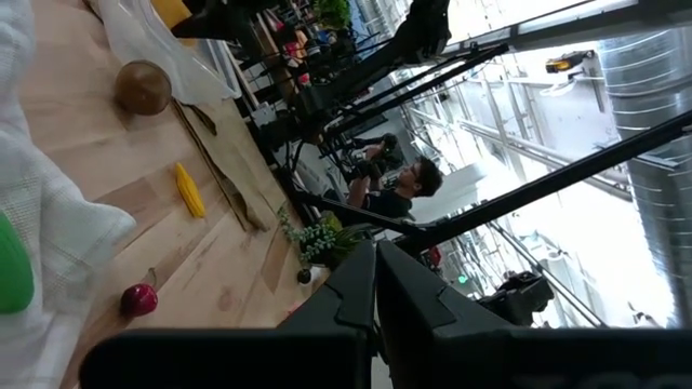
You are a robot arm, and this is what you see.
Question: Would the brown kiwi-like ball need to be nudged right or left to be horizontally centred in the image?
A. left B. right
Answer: B

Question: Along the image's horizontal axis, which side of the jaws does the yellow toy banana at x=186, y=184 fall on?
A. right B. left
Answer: B

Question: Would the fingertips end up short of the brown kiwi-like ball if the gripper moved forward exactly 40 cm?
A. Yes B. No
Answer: B

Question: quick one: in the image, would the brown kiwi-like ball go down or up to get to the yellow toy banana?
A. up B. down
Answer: B

